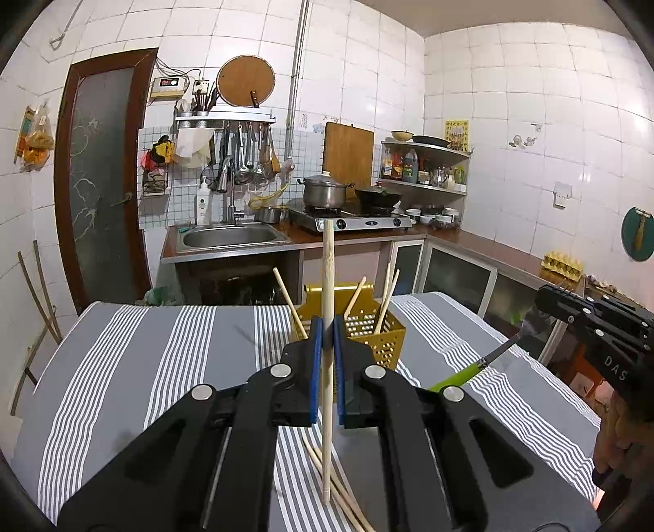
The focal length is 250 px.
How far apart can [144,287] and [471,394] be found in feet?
5.597

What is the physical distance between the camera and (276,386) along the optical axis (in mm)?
73

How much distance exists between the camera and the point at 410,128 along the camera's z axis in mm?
1983

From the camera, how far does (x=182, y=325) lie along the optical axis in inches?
18.00

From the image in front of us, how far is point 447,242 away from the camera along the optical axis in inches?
57.15

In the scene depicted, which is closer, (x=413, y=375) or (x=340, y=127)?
(x=413, y=375)

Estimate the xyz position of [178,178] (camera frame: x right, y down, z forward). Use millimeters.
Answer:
(-857, -478, 1224)

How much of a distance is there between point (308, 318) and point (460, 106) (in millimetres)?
2266

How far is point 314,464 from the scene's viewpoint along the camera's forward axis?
237 mm

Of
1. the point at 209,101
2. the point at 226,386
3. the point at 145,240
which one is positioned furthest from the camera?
the point at 145,240

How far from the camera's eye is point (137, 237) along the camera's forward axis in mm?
1197

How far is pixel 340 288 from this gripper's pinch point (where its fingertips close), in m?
0.238

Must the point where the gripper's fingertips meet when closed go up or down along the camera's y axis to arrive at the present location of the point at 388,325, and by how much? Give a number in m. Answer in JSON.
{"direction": "down", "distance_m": 0.065}

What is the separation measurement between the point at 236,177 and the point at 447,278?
1446mm

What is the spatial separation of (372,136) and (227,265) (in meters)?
1.461

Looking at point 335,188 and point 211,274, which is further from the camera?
point 335,188

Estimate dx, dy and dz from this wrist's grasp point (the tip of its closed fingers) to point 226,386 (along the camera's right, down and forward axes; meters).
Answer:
(-0.158, 0.163, 0.211)

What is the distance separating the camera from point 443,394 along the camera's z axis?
6.5cm

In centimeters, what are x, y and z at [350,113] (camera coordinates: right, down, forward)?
(17.8, -109.4, 164.6)

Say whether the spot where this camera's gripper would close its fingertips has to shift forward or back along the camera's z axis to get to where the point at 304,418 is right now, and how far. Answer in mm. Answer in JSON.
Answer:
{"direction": "back", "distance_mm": 63}

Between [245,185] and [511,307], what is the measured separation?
5.607 ft

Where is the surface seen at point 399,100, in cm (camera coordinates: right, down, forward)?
(63.9, -140.8, 182.2)

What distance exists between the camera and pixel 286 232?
1.296m

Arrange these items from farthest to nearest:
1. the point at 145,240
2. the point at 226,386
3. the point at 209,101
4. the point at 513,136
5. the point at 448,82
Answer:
the point at 448,82, the point at 513,136, the point at 145,240, the point at 209,101, the point at 226,386

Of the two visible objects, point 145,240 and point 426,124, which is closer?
point 145,240

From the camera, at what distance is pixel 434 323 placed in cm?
56.4

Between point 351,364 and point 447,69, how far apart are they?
2.632 meters
